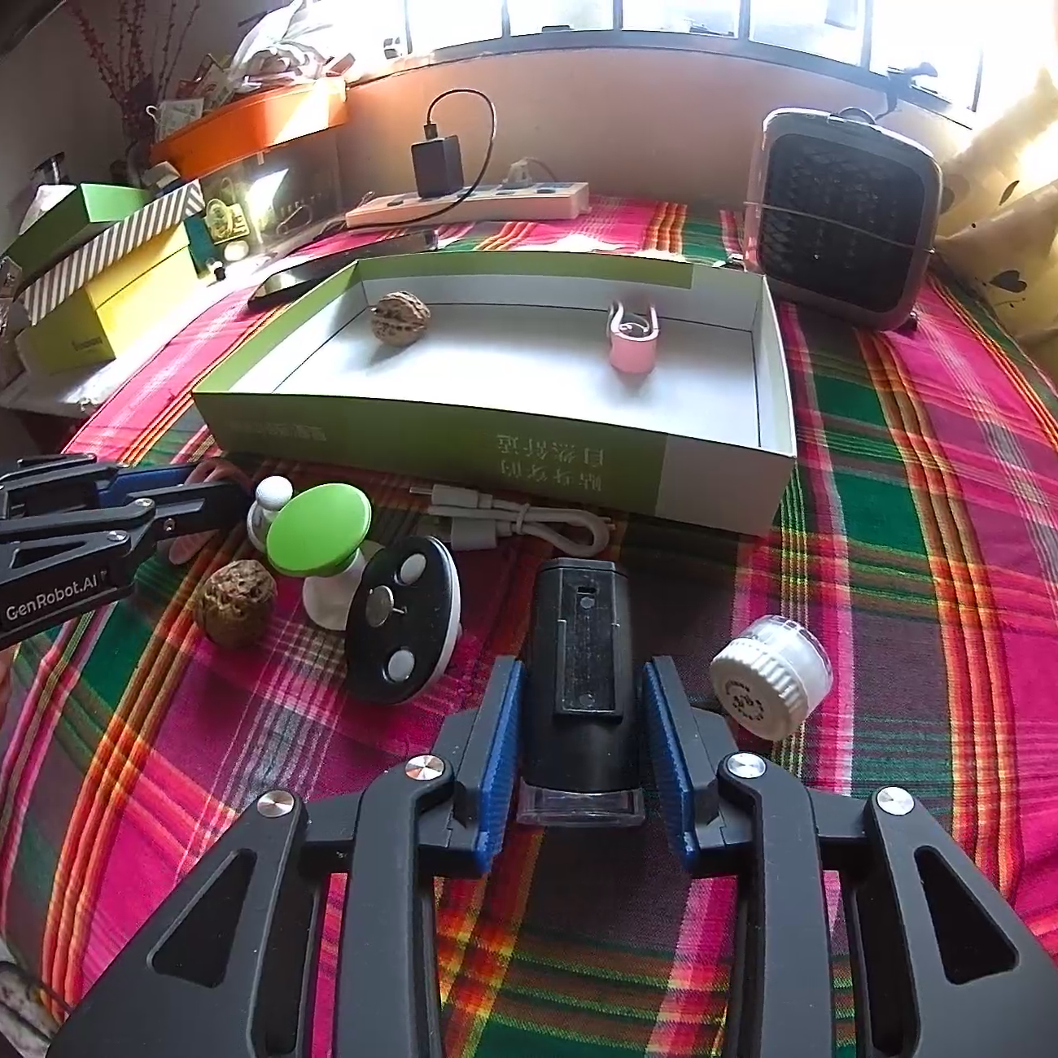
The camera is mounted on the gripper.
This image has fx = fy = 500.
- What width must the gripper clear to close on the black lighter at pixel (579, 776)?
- It's about 0.9 in across.
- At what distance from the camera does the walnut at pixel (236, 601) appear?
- 4.7 in, roughly.
